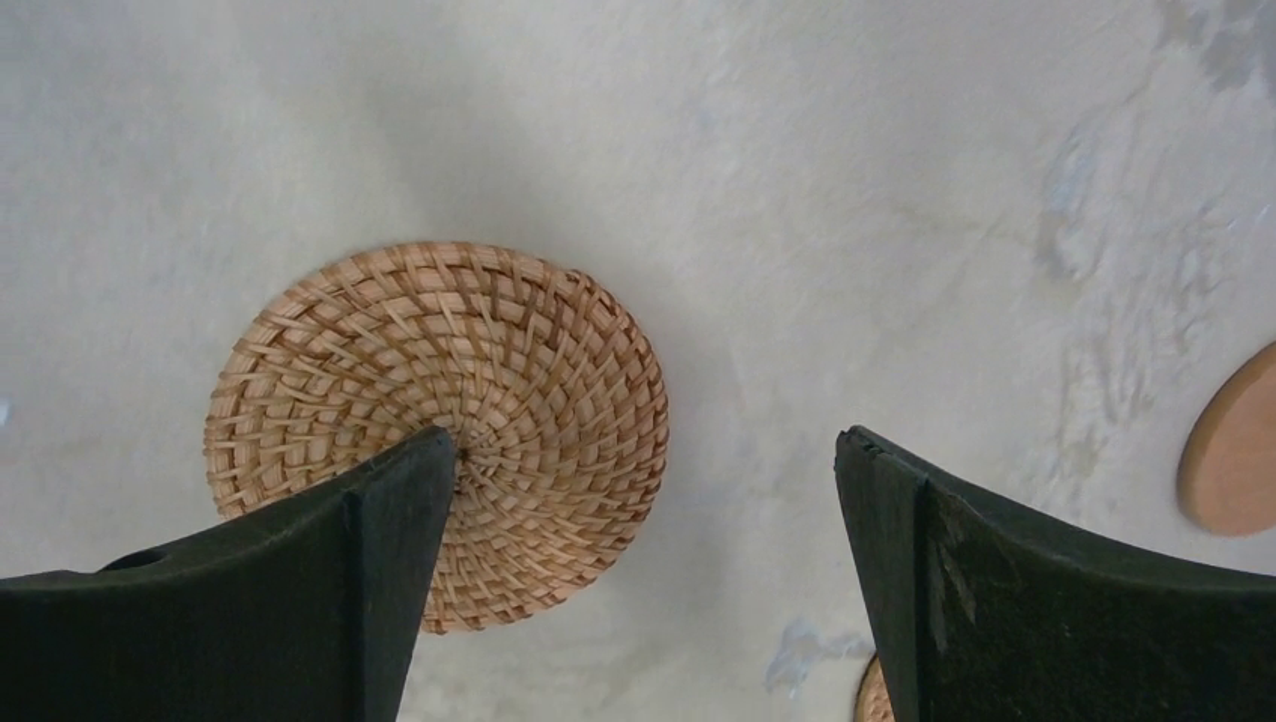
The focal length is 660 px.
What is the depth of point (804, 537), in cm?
20.7
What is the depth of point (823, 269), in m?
0.171
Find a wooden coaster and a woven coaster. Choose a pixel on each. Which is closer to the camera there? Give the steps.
Wooden coaster: at (1230, 455), depth: about 24.4 cm
Woven coaster: at (476, 342), depth: about 14.7 cm
Compare the depths: 14.7 < 24.4
Closer: woven coaster
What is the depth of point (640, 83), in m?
0.140
